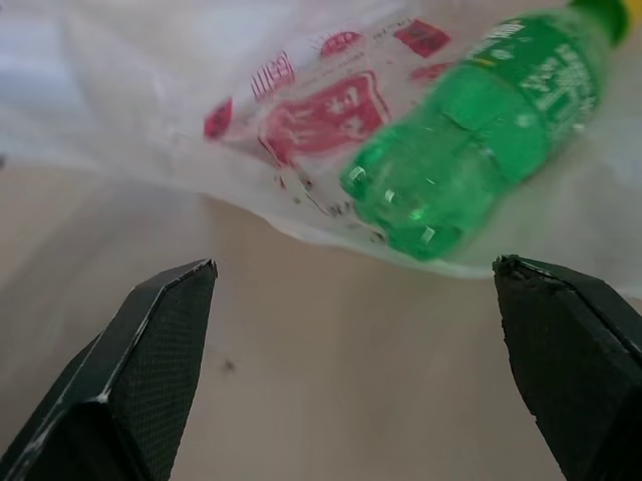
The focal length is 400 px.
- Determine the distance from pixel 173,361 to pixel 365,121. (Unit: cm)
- about 15.9 centimeters
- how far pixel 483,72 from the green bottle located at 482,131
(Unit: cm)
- about 2.3 centimeters
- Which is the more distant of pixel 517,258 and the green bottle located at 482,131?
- the green bottle located at 482,131
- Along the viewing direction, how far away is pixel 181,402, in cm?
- about 7.6 centimeters
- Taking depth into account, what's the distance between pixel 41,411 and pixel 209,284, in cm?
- about 4.7 centimeters
